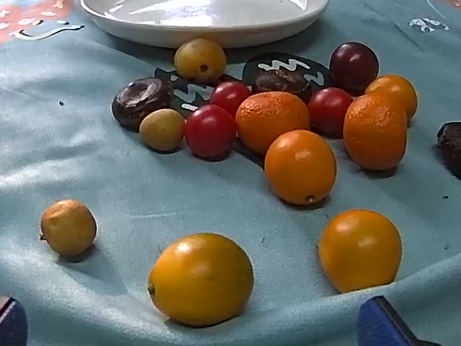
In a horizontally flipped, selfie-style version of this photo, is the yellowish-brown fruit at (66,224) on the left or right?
Right
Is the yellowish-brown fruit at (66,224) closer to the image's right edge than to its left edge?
No
